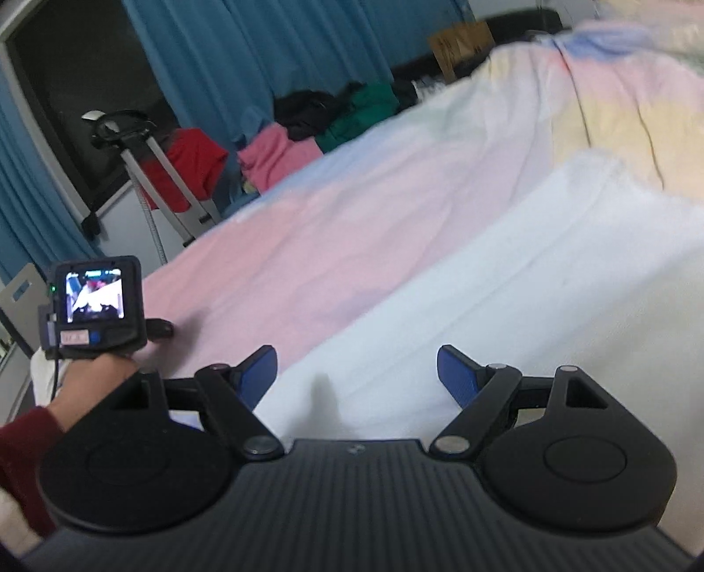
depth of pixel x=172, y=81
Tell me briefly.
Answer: Estimated at 109.3 centimetres.
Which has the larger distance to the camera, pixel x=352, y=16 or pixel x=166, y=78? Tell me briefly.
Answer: Farther: pixel x=352, y=16
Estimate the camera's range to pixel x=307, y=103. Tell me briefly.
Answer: 124.6 centimetres from the camera.
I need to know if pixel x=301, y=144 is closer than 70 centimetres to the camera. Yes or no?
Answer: No
